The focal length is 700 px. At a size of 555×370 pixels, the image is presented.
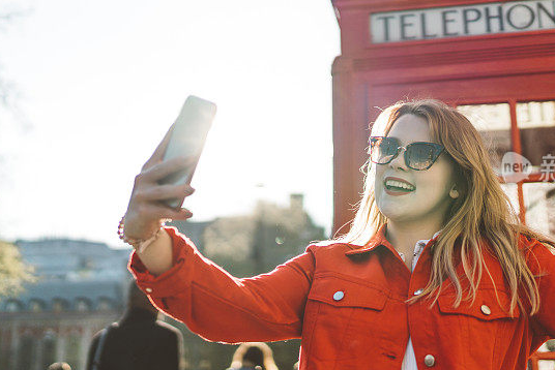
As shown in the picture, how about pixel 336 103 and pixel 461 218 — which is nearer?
pixel 461 218

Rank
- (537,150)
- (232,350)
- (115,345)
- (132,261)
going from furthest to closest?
1. (232,350)
2. (115,345)
3. (537,150)
4. (132,261)

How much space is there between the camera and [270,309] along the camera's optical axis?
5.96 ft

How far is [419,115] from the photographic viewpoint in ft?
6.57

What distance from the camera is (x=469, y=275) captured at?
1743 mm

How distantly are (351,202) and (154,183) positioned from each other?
4.07 feet

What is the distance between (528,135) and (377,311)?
1314mm

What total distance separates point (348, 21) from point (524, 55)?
0.74 metres

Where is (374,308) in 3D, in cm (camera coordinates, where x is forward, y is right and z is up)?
(175, 24, -31)

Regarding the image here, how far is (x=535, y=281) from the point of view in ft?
5.77

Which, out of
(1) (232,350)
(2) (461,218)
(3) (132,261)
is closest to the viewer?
(3) (132,261)

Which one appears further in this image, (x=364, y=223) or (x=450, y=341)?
(x=364, y=223)

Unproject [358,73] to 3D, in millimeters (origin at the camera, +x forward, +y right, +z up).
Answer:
(2856, 335, 459)

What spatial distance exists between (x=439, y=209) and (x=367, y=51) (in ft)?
3.57

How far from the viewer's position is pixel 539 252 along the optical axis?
183 cm

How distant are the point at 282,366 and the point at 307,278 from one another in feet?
76.2

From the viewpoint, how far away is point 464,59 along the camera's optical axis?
2.79 m

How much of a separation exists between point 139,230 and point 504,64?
1.82 meters

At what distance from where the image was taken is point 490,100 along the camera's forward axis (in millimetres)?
2738

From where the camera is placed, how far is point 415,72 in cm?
282

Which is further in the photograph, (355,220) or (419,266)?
(355,220)

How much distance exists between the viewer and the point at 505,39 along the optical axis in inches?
109

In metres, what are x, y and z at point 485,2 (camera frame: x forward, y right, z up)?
(2.86, 0.87, 0.76)
